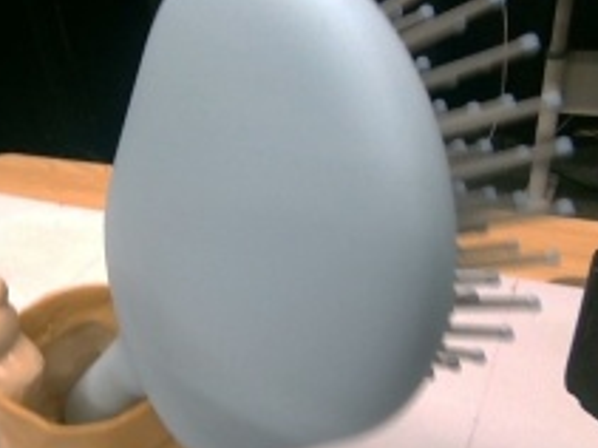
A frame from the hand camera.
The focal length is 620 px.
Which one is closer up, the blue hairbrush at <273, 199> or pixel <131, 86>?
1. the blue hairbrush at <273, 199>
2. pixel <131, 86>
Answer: 1. the blue hairbrush at <273, 199>
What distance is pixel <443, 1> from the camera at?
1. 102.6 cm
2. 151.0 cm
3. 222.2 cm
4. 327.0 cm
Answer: 2. 151.0 cm
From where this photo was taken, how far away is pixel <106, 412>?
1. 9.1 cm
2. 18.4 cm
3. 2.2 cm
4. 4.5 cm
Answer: 2. 18.4 cm
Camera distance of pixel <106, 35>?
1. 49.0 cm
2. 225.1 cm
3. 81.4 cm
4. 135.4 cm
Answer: 4. 135.4 cm
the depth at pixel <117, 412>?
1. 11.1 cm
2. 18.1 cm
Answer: 2. 18.1 cm
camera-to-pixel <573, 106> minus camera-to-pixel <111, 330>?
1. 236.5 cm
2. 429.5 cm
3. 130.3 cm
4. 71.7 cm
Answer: 3. 130.3 cm
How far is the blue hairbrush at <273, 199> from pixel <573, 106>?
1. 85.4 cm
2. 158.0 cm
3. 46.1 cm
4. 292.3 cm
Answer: 2. 158.0 cm
